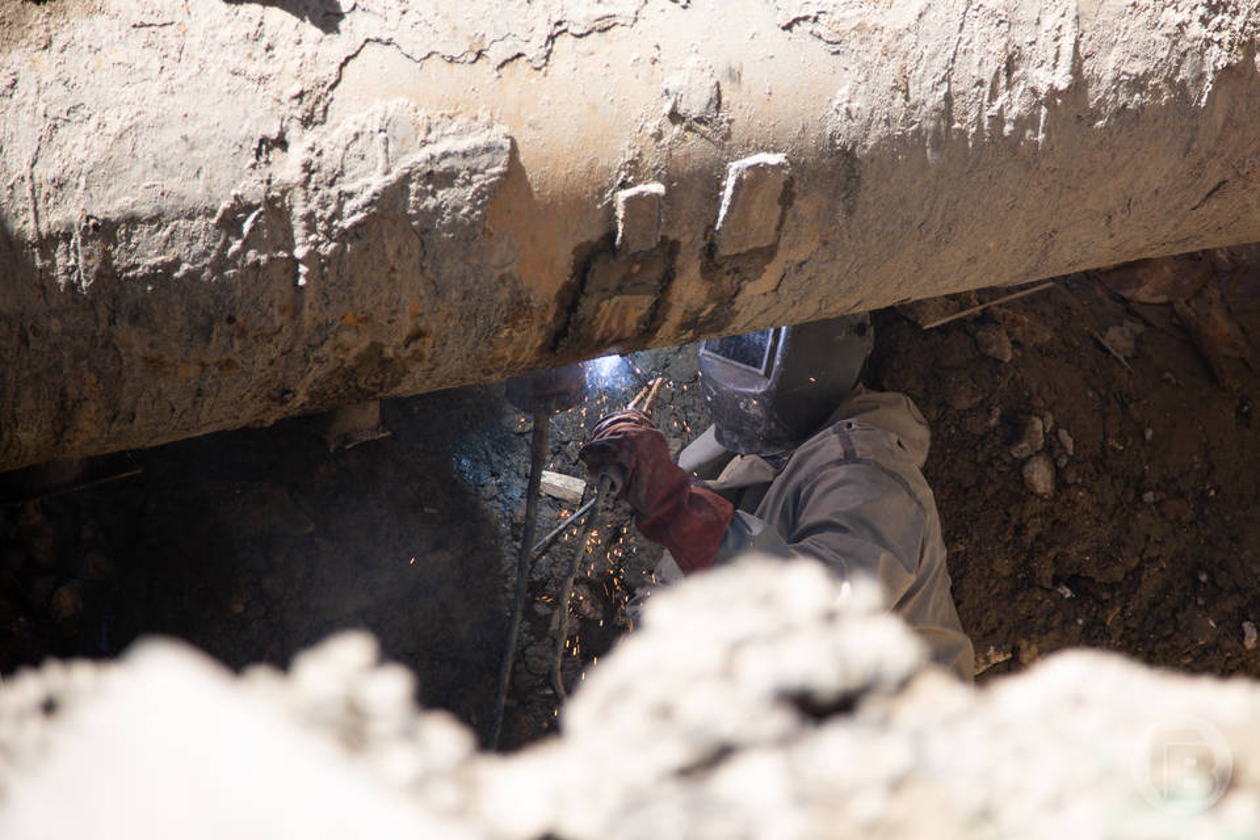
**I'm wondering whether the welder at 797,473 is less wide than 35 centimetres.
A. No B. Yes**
A

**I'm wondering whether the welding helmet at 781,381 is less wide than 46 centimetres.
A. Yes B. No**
A

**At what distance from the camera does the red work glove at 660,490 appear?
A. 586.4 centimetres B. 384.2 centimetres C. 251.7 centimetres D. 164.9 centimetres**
D

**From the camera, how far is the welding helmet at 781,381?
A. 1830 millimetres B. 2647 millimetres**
A

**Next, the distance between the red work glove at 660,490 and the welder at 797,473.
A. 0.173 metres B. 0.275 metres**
B

